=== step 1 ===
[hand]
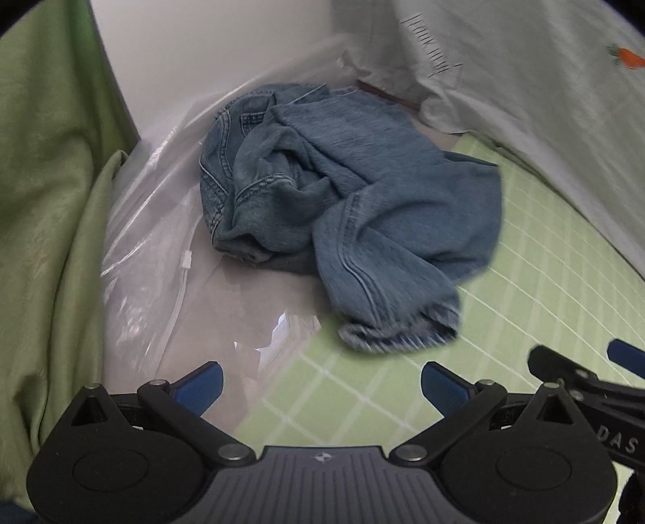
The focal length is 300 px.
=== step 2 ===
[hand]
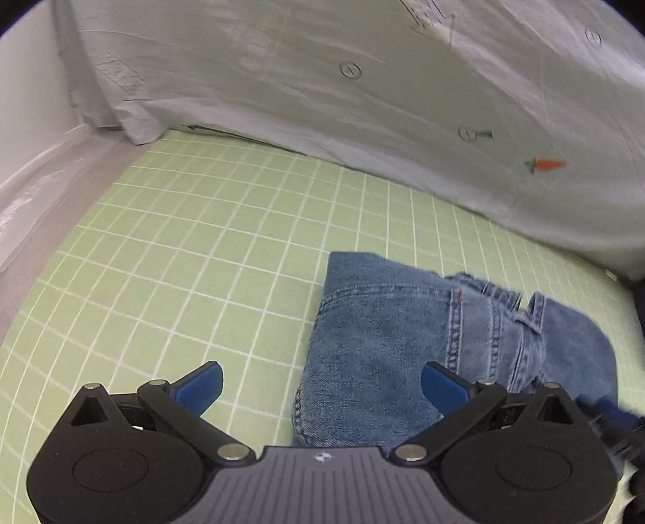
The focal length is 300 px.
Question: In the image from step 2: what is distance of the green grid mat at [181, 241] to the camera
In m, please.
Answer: 0.303m

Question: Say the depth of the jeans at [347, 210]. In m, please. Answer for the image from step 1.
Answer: 0.232m

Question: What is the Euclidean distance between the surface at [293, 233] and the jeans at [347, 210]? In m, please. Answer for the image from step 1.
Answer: 0.047m

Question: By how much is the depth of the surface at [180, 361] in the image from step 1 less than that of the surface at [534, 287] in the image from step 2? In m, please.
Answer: 0.159m

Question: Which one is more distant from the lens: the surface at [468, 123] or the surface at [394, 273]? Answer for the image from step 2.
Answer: The surface at [468, 123]

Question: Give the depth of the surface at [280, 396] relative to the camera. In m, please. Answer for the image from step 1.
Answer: 0.211m

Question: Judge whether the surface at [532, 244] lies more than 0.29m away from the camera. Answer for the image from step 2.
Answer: Yes

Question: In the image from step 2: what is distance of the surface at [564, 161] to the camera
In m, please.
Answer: 0.322m

